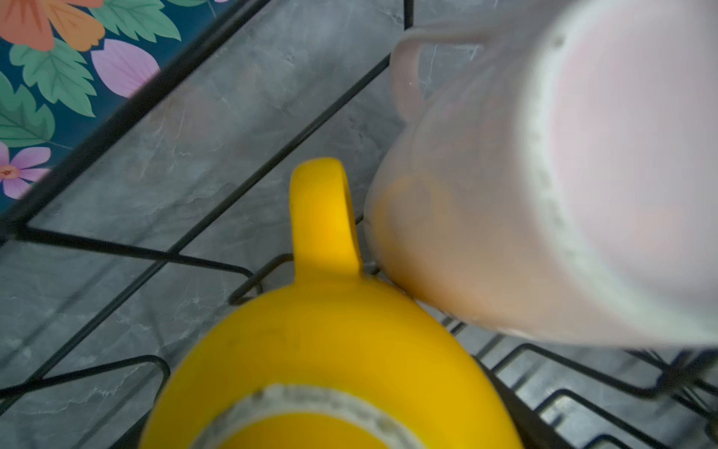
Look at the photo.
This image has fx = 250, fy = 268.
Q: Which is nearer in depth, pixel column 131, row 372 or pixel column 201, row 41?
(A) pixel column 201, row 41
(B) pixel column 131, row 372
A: A
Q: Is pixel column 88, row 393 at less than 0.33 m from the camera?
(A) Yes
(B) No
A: A
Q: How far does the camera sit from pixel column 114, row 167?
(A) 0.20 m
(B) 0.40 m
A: A
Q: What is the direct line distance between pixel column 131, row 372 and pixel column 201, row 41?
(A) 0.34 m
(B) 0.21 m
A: B
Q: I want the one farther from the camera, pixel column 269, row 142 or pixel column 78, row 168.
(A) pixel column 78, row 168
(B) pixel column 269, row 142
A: B
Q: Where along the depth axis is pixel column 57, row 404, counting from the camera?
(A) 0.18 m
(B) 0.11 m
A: A
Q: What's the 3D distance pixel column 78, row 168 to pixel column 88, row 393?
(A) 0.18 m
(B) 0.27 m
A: A
